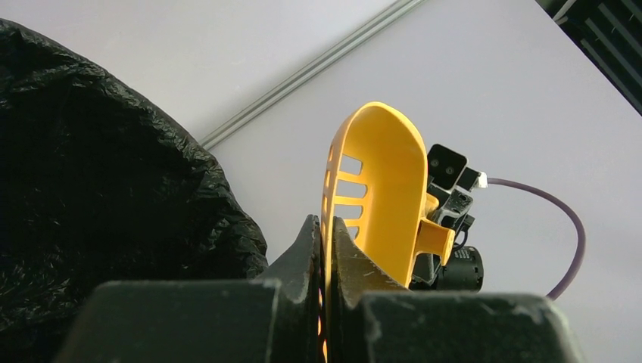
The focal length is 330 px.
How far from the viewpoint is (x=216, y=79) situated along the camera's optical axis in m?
0.75

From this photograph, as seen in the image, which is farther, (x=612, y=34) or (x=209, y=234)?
(x=612, y=34)

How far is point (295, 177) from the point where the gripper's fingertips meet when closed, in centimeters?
74.2

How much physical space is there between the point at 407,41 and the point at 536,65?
30.5 cm

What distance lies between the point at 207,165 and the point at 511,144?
0.71m

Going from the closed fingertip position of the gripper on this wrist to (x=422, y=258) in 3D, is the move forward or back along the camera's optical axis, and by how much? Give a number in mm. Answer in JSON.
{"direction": "forward", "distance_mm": 108}

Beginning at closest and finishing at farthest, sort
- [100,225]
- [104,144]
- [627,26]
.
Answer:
[104,144]
[100,225]
[627,26]

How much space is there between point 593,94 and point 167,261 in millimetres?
887

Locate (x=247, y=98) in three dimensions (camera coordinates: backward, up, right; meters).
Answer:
(-0.888, 0.226, -0.213)

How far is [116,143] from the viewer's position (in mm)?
253

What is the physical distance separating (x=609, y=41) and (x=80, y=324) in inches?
114.08

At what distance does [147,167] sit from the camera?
10.58 inches

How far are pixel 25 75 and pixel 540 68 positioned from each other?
897mm

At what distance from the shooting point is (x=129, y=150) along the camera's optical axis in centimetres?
25.8

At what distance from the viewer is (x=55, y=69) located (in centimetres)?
20.3

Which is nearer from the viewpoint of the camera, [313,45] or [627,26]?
[313,45]

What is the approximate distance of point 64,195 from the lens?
0.26m

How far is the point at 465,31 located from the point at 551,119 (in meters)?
0.29

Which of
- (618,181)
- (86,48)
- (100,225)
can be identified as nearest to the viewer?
(100,225)

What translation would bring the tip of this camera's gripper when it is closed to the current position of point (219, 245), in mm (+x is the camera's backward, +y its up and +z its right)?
(-123, -34, -89)

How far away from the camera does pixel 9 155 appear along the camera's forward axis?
220 mm

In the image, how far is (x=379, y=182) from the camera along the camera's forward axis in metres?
0.18

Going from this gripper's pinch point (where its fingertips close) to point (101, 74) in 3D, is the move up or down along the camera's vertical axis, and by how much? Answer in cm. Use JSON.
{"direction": "up", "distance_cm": 9.4}

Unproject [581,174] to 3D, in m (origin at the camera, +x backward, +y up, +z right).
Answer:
(-0.707, 0.016, 0.557)

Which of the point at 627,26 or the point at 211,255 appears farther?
the point at 627,26

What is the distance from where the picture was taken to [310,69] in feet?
2.90

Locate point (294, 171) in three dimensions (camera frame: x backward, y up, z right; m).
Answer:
(-0.887, 0.028, -0.085)
